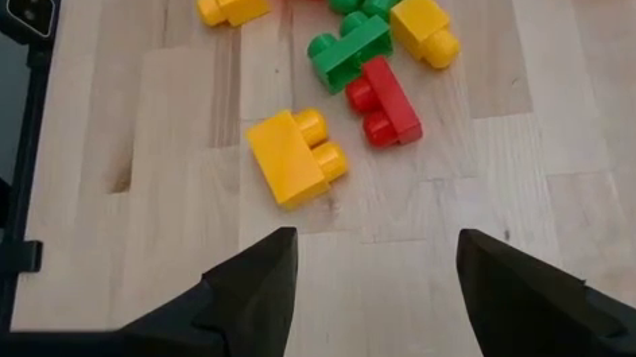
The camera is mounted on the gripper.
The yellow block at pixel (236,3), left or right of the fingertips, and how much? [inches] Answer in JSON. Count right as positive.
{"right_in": -3.9}
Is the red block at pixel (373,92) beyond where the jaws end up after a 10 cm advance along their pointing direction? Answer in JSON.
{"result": true}
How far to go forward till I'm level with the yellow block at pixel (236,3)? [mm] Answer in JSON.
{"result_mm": 294}
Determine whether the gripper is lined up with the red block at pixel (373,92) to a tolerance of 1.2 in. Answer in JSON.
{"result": true}
